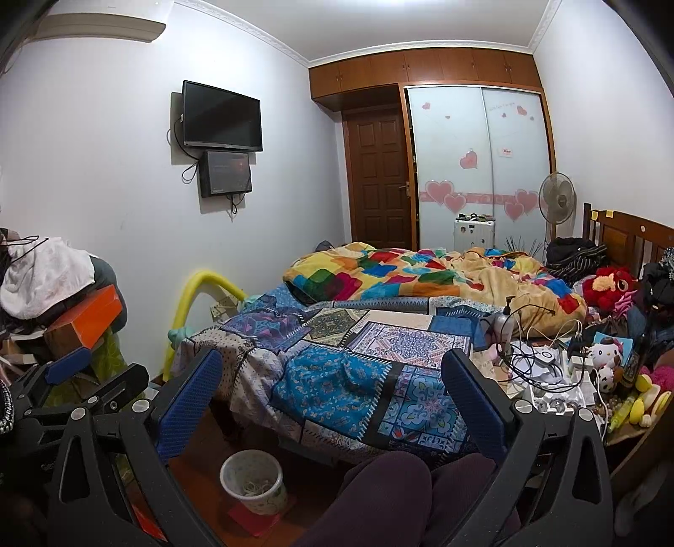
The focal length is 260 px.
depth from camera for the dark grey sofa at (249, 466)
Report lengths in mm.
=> I can't tell, because I don't see any dark grey sofa.
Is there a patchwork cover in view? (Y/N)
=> Y.
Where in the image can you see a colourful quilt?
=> (421, 277)
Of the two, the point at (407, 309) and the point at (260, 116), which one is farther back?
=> The point at (260, 116) is farther.
